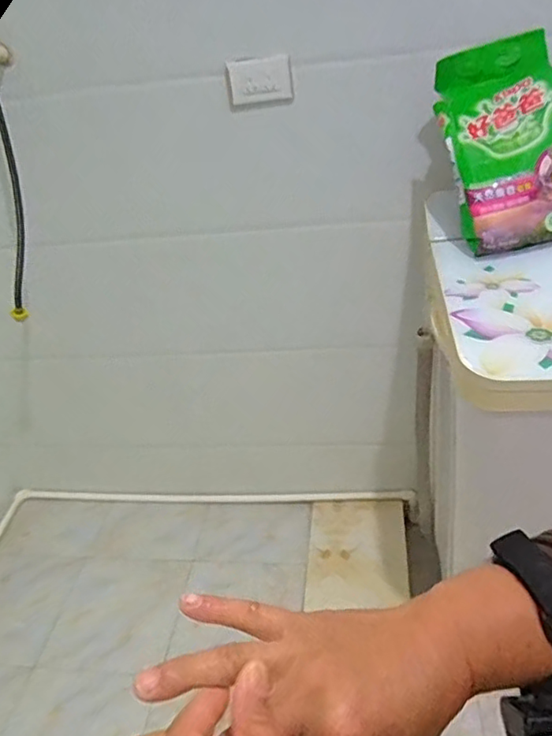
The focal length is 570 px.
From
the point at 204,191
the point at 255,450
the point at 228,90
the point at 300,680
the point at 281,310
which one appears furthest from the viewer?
the point at 255,450

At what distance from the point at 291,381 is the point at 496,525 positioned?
2.101 ft

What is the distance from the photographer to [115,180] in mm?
1222

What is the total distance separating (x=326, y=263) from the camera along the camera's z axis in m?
1.27

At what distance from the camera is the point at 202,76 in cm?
106.6

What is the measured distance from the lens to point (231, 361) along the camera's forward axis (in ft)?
4.81

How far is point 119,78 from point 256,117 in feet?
0.87

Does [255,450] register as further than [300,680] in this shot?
Yes

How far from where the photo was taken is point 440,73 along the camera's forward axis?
960 millimetres

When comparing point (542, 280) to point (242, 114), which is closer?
point (542, 280)

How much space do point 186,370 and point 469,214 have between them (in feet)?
2.75

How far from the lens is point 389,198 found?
1.12 metres

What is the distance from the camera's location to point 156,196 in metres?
1.25

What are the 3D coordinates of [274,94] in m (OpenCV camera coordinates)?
(-0.004, -0.514, 1.066)

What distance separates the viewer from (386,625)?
0.954 feet

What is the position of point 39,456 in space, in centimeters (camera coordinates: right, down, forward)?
(-67.4, 25.2, 161.3)

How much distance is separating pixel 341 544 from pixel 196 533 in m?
0.41

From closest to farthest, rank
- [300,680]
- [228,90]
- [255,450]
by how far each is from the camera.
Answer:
[300,680], [228,90], [255,450]

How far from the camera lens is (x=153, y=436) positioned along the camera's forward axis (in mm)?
1617

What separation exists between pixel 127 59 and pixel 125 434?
96.2 cm

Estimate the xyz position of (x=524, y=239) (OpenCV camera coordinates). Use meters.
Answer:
(0.407, -0.211, 0.932)

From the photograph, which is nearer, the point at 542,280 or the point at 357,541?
the point at 542,280

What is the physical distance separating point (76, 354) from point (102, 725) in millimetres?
868
